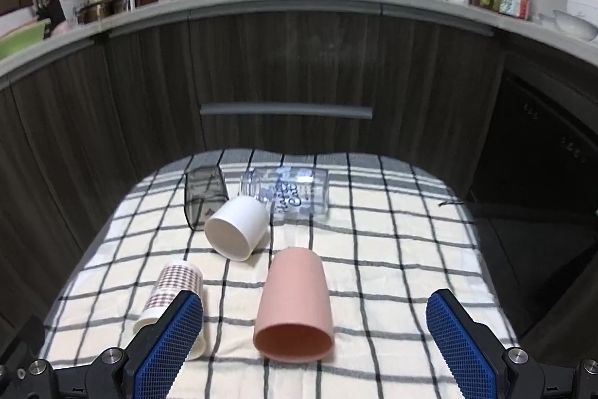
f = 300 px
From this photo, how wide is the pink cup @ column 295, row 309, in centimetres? 6.4 centimetres
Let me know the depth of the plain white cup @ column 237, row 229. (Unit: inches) 13.2 inches
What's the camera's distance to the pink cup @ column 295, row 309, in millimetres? 243 millimetres
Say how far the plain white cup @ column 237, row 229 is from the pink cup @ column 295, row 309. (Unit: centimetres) 13.4 centimetres
